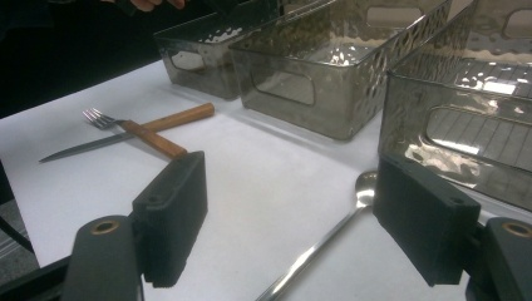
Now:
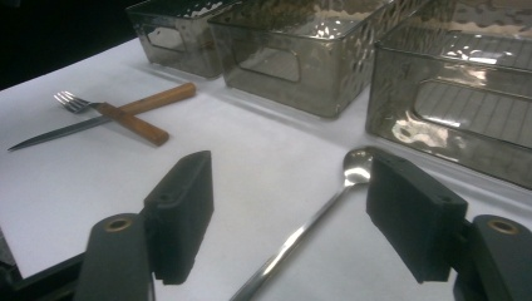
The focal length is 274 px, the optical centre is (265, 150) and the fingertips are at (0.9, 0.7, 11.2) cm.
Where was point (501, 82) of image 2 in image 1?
[514, 110]
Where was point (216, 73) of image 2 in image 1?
[234, 94]
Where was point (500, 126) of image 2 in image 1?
[514, 153]
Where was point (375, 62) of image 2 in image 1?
[387, 88]
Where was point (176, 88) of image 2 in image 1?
[196, 108]
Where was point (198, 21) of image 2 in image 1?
[219, 47]
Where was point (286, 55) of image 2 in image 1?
[302, 80]
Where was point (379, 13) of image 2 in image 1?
[392, 41]
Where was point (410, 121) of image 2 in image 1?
[423, 145]
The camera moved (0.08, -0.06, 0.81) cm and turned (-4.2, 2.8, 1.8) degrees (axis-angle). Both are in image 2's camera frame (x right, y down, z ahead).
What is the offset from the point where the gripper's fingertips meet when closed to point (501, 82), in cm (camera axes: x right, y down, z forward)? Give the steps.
In image 1: (514, 110)
Lens distortion: small
With the camera's turn undone = (514, 110) rotated by (4.2, -2.8, -1.8) degrees = (492, 84)
Parallax in x = 492 - 501 = -9 px, too small to triangulate
Estimated depth: about 15.0 cm
Right of the camera: about 13.1 cm
Down from the camera: about -3.8 cm
From the fingertips = (right, down, depth) - fingertips = (13.1, -3.8, 15.0) - (0.9, 0.7, 11.2) = (12.2, -4.5, 3.8) cm
Would the fingertips close on that exact spot? no
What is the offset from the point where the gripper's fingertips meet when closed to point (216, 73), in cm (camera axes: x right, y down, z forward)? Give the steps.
In image 1: (234, 94)
Lens distortion: small
With the camera's turn undone = (234, 94) rotated by (4.2, -2.8, -1.8) degrees = (218, 73)
Parallax in x = 218 - 216 = 2 px, too small to triangulate
Estimated depth: about 34.8 cm
Right of the camera = (x - centre x) * depth / focal length = (216 - 265) * 34.8 / 274 = -6.2 cm
Down from the camera = (y - centre y) * depth / focal length = (73 - 150) * 34.8 / 274 = -9.8 cm
From the fingertips = (right, down, depth) - fingertips = (-6.2, -9.8, 34.8) - (0.9, 0.7, 11.2) = (-7.1, -10.5, 23.6) cm
Would the fingertips close on that exact spot? no
